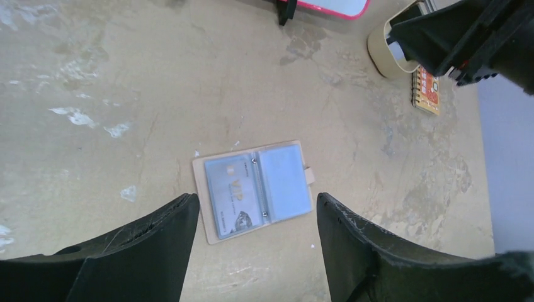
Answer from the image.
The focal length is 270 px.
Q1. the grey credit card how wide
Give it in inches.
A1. 2.2 inches

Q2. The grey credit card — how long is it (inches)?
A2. 3.7 inches

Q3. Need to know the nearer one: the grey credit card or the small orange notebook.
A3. the grey credit card

